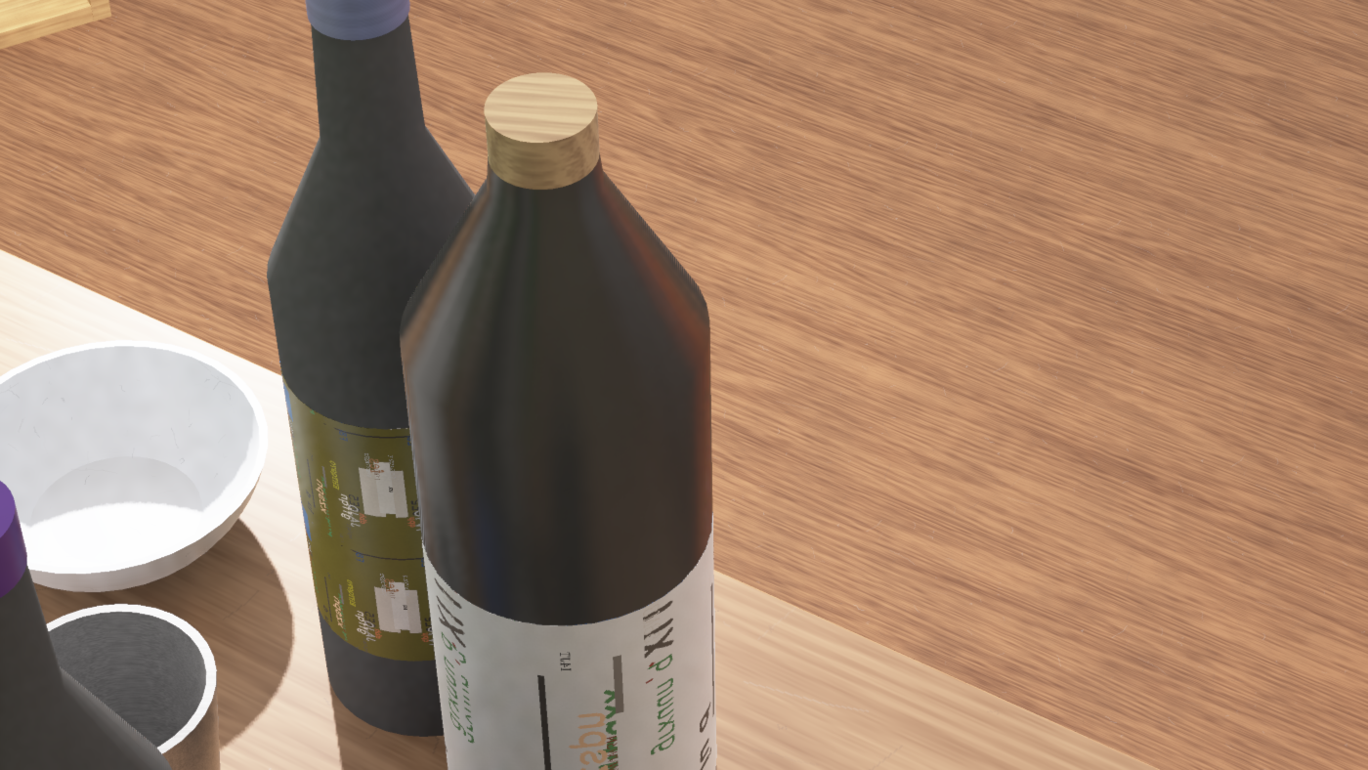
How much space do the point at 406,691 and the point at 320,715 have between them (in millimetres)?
42

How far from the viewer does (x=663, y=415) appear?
806 millimetres

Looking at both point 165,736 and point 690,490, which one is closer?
point 690,490

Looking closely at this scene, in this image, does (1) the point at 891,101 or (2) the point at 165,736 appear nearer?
(2) the point at 165,736

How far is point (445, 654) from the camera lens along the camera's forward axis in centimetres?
88.9

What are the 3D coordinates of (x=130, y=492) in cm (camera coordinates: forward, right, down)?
(110.2, -20.9, 4.1)

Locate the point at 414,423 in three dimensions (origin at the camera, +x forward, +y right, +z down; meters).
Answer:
(0.827, -0.076, 0.011)

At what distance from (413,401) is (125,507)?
1.018 feet

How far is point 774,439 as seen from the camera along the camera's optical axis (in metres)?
2.307

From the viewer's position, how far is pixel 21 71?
8.767 ft

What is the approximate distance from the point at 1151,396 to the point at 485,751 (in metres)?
1.503

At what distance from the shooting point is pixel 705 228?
2495mm

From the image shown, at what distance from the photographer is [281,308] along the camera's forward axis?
35.52 inches

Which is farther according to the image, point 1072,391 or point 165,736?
point 1072,391

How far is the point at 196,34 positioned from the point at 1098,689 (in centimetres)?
110.5

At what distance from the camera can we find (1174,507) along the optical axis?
224.5cm

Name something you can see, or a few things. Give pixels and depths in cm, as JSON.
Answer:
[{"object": "bowl", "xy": [126, 460], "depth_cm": 111.4}]

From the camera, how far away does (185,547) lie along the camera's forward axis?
3.393 ft
